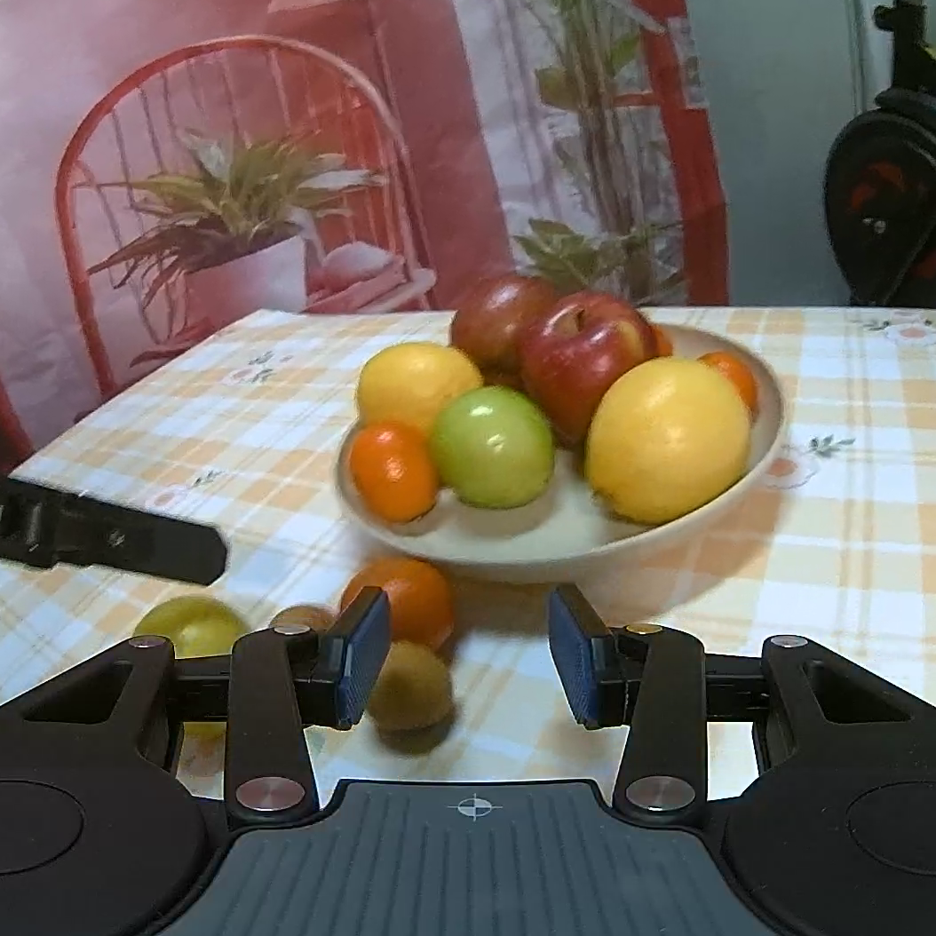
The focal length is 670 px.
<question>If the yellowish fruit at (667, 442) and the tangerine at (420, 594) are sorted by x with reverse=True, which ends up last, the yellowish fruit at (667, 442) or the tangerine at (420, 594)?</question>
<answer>the tangerine</answer>
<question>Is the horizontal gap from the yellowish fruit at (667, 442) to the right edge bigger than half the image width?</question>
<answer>no</answer>
